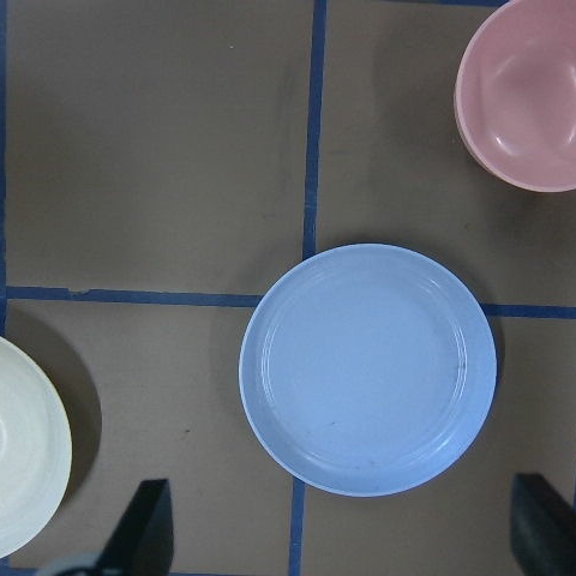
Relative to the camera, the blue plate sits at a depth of 45.6 cm.
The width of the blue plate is 20.3 cm.
